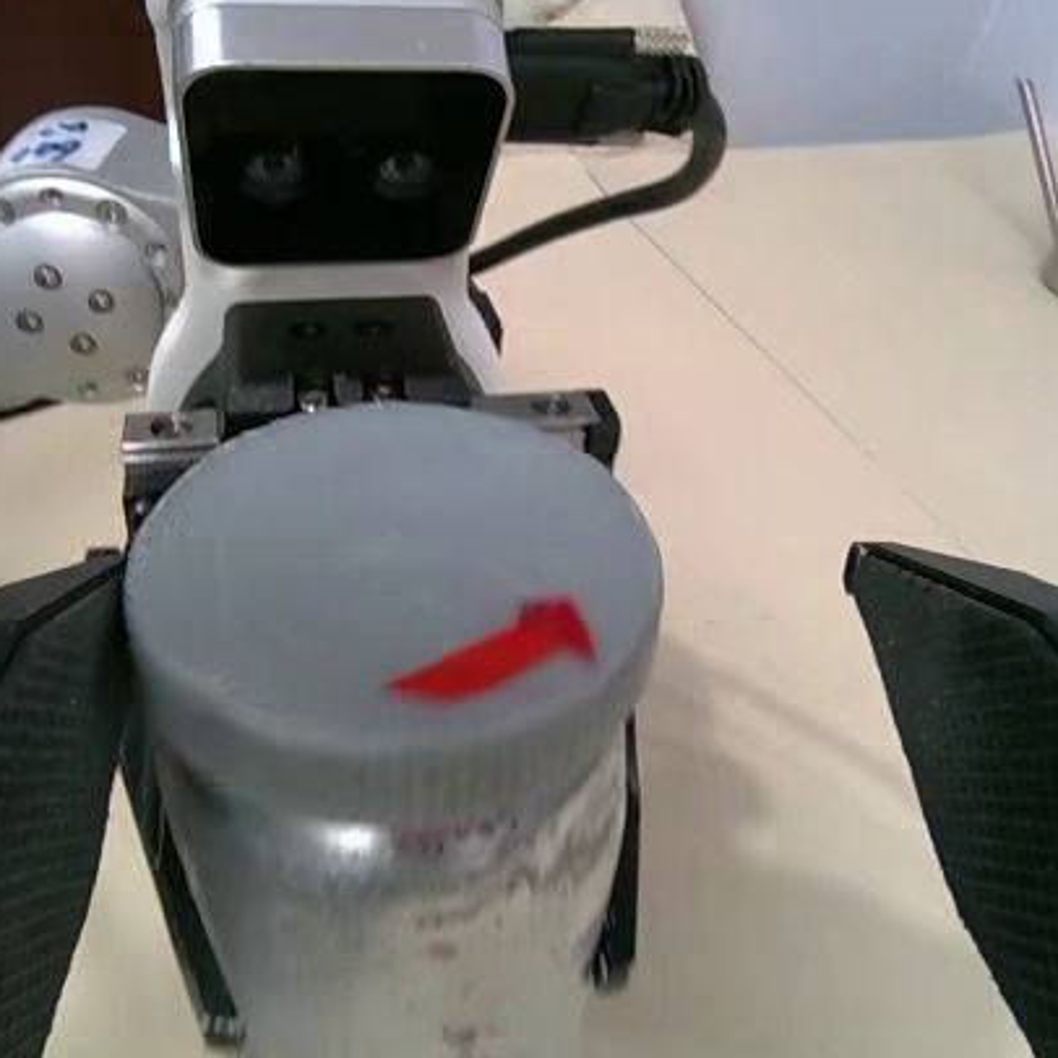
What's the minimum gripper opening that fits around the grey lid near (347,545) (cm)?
4.6 cm

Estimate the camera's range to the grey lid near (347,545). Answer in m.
0.093 m

